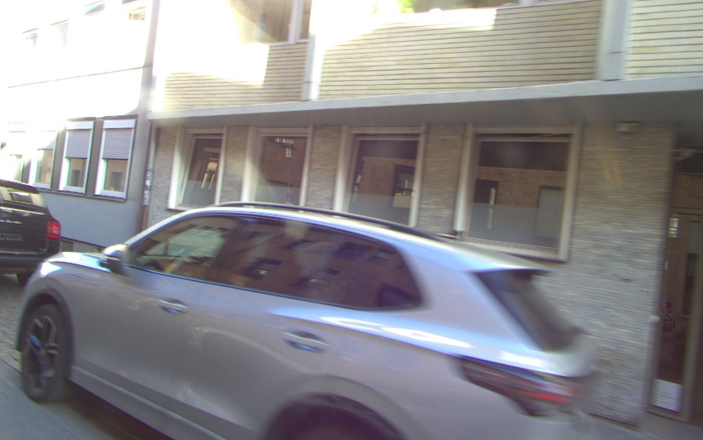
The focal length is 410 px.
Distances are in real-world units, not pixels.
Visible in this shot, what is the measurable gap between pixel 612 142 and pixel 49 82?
40.3 feet

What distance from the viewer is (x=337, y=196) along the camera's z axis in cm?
607

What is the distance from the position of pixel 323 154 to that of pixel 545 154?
3.04 meters

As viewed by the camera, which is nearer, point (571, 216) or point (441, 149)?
point (571, 216)

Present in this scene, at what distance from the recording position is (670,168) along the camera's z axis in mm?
4315

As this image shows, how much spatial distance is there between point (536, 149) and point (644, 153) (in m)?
1.21

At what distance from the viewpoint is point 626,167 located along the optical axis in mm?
4493

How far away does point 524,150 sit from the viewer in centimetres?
541

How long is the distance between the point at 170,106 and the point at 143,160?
1.36 metres

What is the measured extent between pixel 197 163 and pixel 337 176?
358 cm

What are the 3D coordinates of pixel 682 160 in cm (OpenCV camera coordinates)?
(373, -65, 475)

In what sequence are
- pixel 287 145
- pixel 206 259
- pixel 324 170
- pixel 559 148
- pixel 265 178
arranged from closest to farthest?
pixel 206 259, pixel 559 148, pixel 324 170, pixel 265 178, pixel 287 145

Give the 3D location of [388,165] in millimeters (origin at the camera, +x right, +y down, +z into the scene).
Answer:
(718, -1010, 8055)

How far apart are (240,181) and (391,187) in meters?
2.99

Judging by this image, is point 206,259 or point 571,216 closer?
point 206,259

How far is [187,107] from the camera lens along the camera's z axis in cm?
739

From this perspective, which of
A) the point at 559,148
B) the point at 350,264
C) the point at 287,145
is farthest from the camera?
the point at 287,145

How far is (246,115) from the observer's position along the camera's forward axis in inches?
250

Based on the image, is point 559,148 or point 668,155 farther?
point 559,148

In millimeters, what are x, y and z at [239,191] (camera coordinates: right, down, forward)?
(-1916, -466, 6990)

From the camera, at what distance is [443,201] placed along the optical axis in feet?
17.6

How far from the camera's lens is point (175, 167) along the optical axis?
7768mm

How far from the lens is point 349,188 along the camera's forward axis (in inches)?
247
